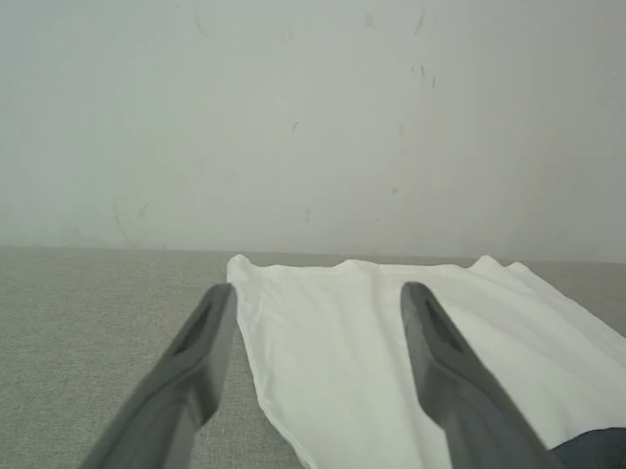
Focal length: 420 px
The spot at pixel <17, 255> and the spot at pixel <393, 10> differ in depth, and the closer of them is the spot at pixel <17, 255>.
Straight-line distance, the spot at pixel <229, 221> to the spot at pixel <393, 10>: 35 cm.
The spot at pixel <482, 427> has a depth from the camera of 7 cm.
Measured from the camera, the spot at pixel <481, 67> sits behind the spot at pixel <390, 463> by 32 cm.
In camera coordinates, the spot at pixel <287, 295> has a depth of 38 cm.
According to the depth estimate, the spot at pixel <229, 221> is 62 cm from the camera.
